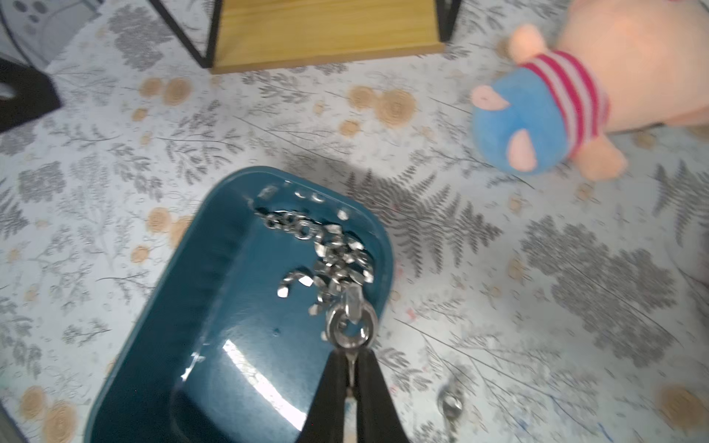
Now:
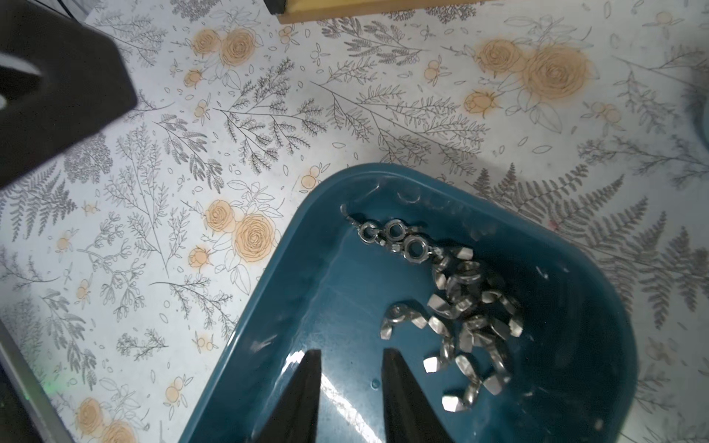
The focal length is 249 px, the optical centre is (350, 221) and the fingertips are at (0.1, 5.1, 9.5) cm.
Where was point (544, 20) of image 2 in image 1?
[389, 74]
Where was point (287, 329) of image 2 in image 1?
[207, 297]
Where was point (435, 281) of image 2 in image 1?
[316, 250]
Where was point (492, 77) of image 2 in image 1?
[357, 111]
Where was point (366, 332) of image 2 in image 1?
[269, 294]
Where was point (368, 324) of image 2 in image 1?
[271, 288]
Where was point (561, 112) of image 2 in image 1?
[399, 132]
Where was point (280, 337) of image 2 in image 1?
[201, 304]
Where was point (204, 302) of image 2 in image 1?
[143, 290]
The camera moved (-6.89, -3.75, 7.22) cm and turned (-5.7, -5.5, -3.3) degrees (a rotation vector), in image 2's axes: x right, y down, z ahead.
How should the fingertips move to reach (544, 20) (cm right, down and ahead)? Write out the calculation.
Match in image 1: (389, 74)
Lens distortion: small
Without the rotation = (389, 74) rotated by (5.7, 5.5, 3.3) degrees = (428, 38)
Parallax in x = 428 - 544 = -116 px
Pixels from centre = 428 - 350 = 78 px
Depth = (focal length * move right - pixels from centre * move ahead) / parallax = (249 * (-6.89) - 78 * 7.22) / (-116) = (-1715.61 - 563.16) / (-116) = -2278.77 / (-116) = 19.6 cm
Right of the camera: about 15.3 cm
Down from the camera: about -14.8 cm
Offset = (right, down, depth) - fingertips = (15.3, -14.8, 19.6) - (0.1, 5.1, 9.5) = (15.2, -19.9, 10.1) cm
Between the fingers? no
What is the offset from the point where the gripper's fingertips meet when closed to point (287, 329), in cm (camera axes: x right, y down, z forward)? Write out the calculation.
Match in image 1: (207, 297)
Lens distortion: small
Without the rotation = (207, 297) rotated by (5.7, 5.5, 3.3) degrees = (237, 261)
Parallax in y = 261 - 329 = -68 px
Pixels from centre = 261 - 221 = 40 px
Depth = (focal length * move down - pixels from centre * move ahead) / parallax = (249 * (-3.75) - 40 * 7.22) / (-68) = (-933.75 - 288.8) / (-68) = -1222.55 / (-68) = 18.0 cm
Right of the camera: about -4.6 cm
Down from the camera: about 7.2 cm
Offset = (right, down, depth) - fingertips = (-4.6, 7.2, 18.0) - (0.1, 5.1, 9.5) = (-4.7, 2.1, 8.5) cm
Between the fingers? no
